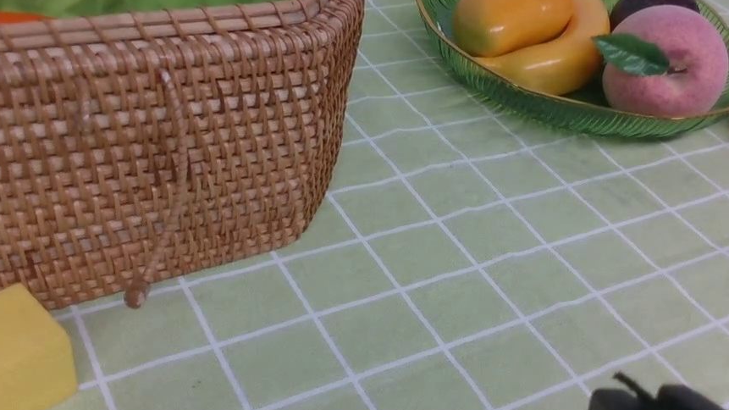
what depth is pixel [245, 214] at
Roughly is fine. around 0.35 m
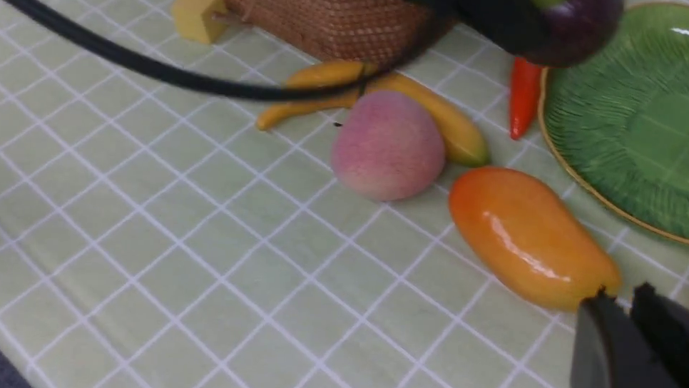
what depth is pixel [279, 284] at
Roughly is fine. around 0.45 m
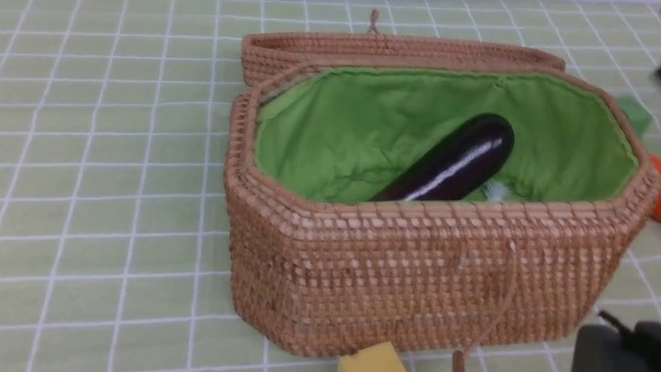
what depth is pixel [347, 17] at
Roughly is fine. around 0.79 m
